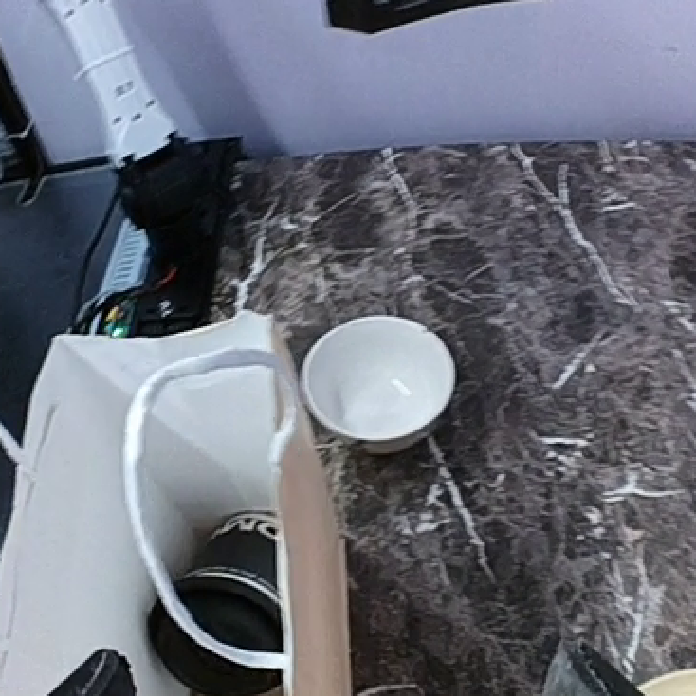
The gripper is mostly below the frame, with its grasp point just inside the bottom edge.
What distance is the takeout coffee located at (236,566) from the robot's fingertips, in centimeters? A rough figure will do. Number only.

28

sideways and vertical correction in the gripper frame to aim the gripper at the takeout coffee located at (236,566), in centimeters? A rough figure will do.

6 left / 17 down

